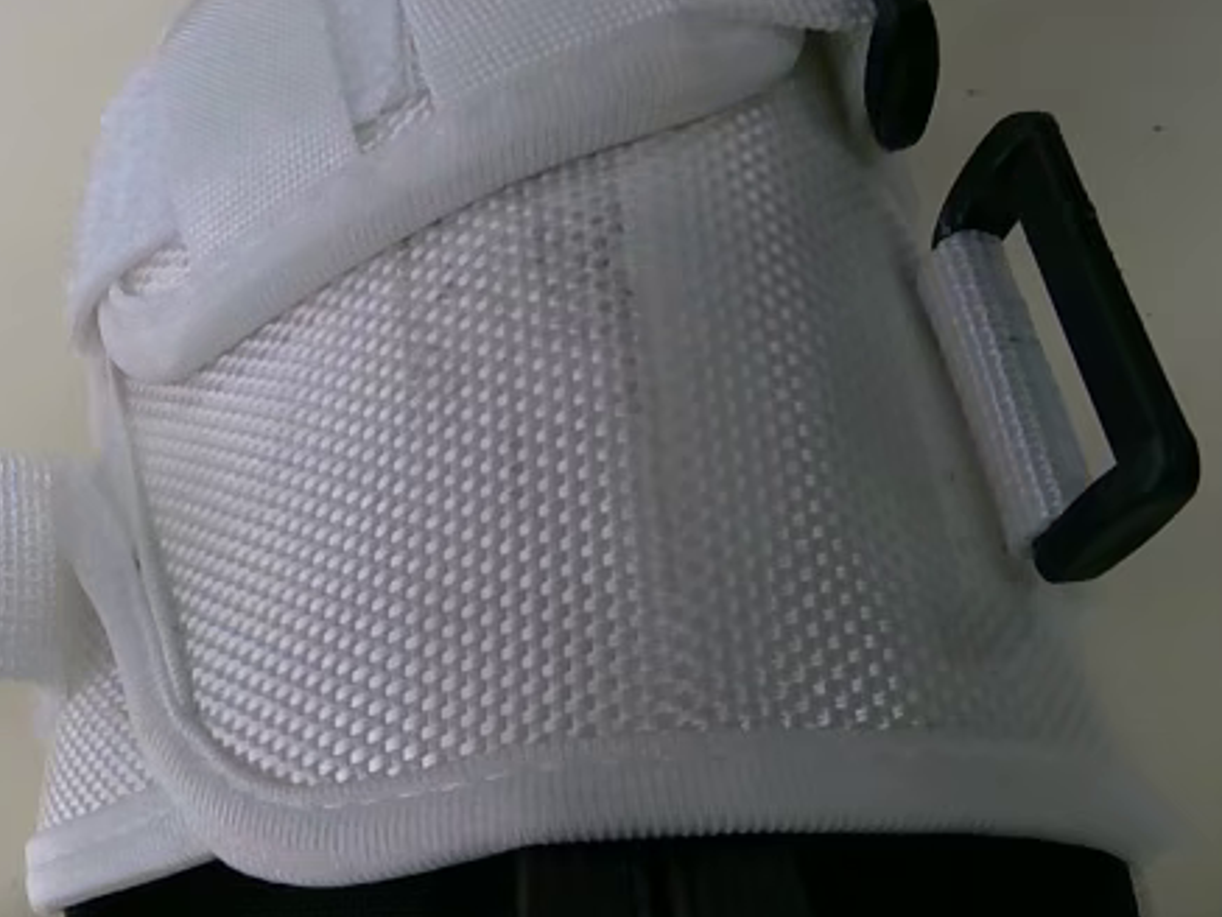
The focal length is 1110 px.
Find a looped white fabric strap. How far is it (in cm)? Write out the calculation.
Pixel: (1027, 445)
Edge pixels: (955, 235), (1052, 521)
Size in pixels = sqrt((1052 - 955)^2 + (521 - 235)^2) = 302 px
Real size: about 2.5 cm
Distance = focal length * real size / size in pixels = 1110 * 2.5 / 302 = 9.2 cm
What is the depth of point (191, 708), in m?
0.086
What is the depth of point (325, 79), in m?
0.094
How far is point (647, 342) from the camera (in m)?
0.079
